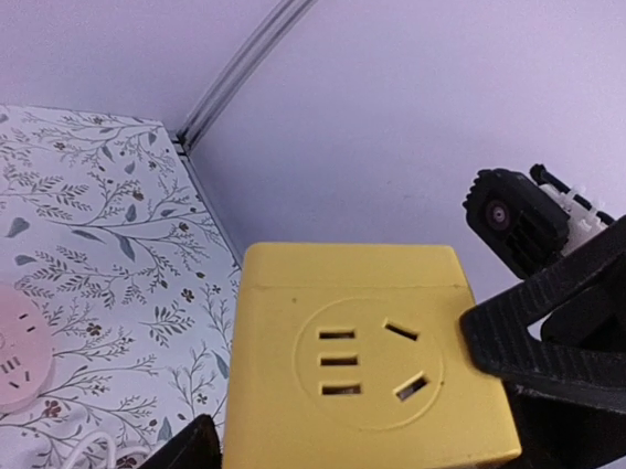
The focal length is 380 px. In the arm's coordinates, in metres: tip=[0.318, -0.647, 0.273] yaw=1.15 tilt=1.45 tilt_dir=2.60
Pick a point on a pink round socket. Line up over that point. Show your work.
Pink round socket: at (25, 337)
Going straight down, the gripper lands at: (351, 440)
Gap right in the image ≈ -0.118 m
Gap up in the image ≈ 0.087 m
Image right, in the arm's axes = (cos(yaw), sin(yaw)) = (cos(1.15), sin(1.15)) = (0.408, 0.913)
Image up, in the arm's axes = (-sin(yaw), cos(yaw)) = (-0.913, 0.408)
Move = gap right * image right + gap up * image up = -0.118 * (0.408, 0.913) + 0.087 * (-0.913, 0.408) = (-0.128, -0.072) m
New position = tip + move = (0.318, -0.647) + (-0.128, -0.072) = (0.190, -0.719) m
Length of the move = sqrt((-0.128)^2 + (-0.072)^2) = 0.147 m
Lined up before moving (within 0.02 m)? 0.147 >= 0.02, so no
